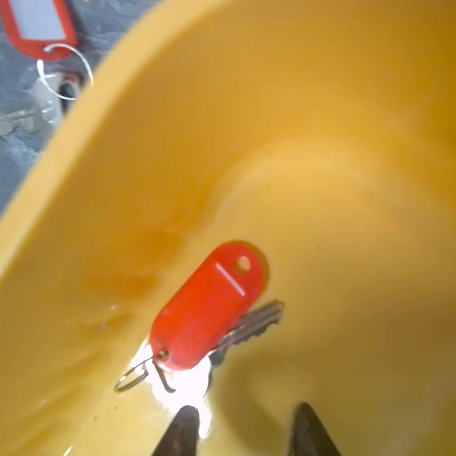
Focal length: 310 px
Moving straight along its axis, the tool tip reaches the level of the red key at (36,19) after 2.8 inches.
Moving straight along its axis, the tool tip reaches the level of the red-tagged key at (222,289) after 1.0 inches.
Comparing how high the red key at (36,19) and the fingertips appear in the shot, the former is higher.
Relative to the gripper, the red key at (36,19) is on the left.
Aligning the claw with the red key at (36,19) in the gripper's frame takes 3.1 inches to the left and 4.1 inches up.
